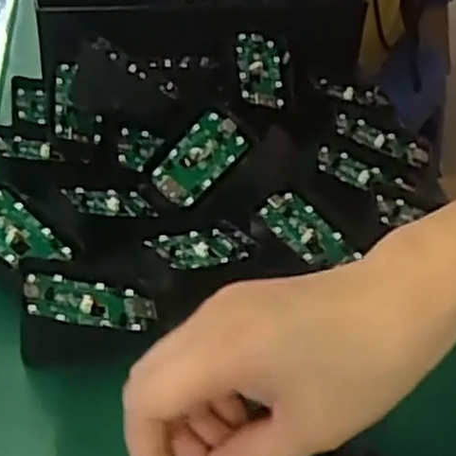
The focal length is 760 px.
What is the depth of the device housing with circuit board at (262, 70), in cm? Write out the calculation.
Edges: (261, 33), (261, 106)
Real size: about 4.8 cm
Size in the image = 106 - 33 = 73 px
Distance = focal length * real size / size in the image = 760 * 4.8 / 73 = 50.0 cm
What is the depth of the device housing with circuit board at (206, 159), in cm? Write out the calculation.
Edges: (162, 194), (234, 122)
Real size: about 6.2 cm
Size in the image = sqrt((234 - 162)^2 + (194 - 122)^2) = 102 px
Distance = focal length * real size / size in the image = 760 * 6.2 / 102 = 46.2 cm
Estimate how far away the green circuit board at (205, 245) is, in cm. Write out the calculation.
Edges: (158, 256), (253, 239)
Real size: about 5.2 cm
Size in the image = sqrt((253 - 158)^2 + (256 - 239)^2) = 97 px
Distance = focal length * real size / size in the image = 760 * 5.2 / 97 = 40.7 cm
